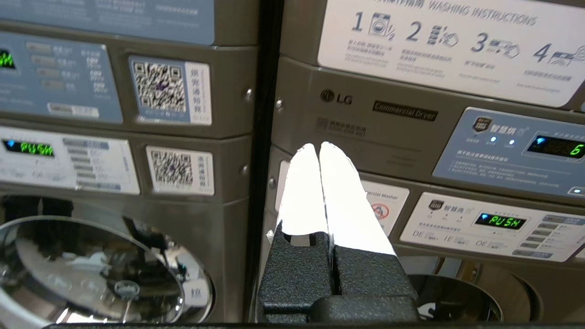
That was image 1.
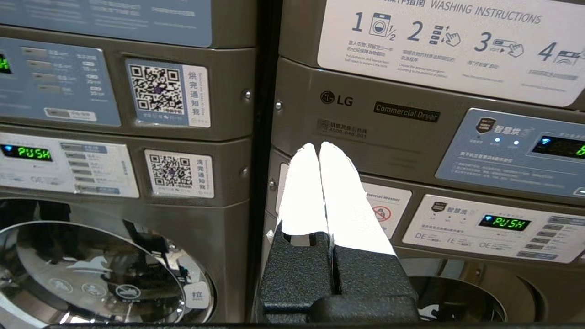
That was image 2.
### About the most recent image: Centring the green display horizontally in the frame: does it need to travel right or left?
Left

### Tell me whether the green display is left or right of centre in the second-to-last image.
Right

